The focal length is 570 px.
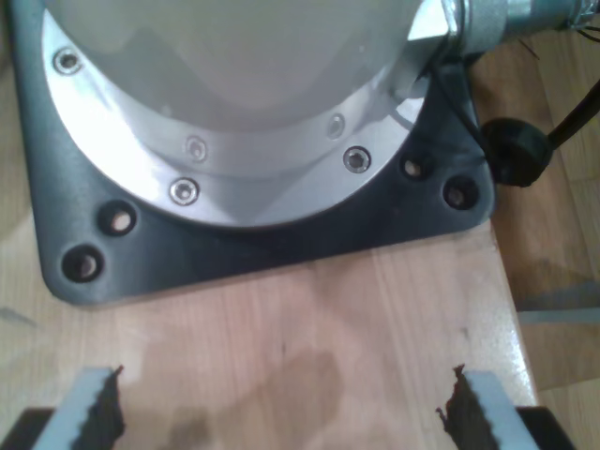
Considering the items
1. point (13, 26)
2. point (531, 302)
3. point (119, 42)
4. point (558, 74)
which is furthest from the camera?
point (558, 74)

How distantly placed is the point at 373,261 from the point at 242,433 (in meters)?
0.069

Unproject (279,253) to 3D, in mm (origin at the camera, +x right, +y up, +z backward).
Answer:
(-7, -8, -178)

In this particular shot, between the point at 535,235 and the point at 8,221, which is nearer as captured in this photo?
the point at 8,221

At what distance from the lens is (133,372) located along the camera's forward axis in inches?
7.02

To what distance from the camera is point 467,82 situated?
0.657 ft

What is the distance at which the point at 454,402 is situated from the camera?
127 mm

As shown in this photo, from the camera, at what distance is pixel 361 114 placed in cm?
11.7

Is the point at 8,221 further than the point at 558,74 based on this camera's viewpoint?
No

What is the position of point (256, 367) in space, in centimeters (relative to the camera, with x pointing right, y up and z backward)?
(-1.4, -4.4, -18.2)

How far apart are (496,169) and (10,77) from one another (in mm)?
165

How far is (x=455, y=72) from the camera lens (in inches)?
7.52

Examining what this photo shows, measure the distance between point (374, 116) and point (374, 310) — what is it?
8.3 cm

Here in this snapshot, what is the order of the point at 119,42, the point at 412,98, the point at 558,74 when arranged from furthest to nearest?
the point at 558,74, the point at 412,98, the point at 119,42

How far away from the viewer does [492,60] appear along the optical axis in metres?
1.076

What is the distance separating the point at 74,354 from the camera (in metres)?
0.177

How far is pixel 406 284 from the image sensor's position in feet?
0.626

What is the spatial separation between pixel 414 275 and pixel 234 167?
88 mm

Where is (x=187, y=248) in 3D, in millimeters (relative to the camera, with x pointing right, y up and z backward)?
(-36, -6, -181)

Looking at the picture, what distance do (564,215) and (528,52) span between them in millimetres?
322

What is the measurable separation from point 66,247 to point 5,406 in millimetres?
51

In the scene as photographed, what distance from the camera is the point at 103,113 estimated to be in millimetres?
131

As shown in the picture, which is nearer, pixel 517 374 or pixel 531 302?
pixel 517 374
